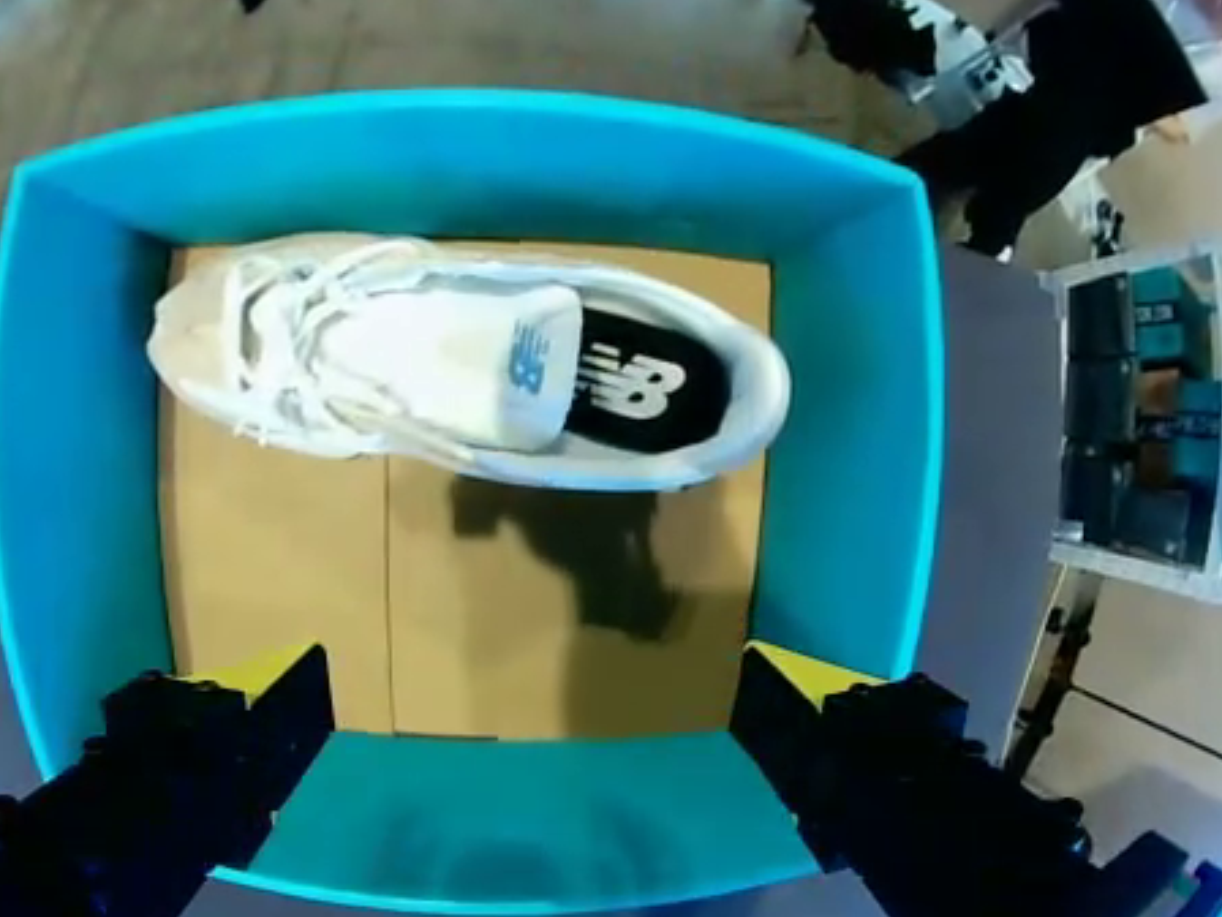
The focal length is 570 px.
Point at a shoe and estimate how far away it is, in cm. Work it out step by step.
Position in the image: (526, 371)
Edges: (455, 470), (484, 254)
Size in pixels = sqrt((484 - 455)^2 + (470 - 254)^2) = 218 px
True size: about 7.6 cm
Distance = focal length * true size / size in pixels = 570 * 7.6 / 218 = 19.9 cm
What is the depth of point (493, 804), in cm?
24.2
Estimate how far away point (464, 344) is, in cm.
21.2
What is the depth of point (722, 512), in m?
0.31
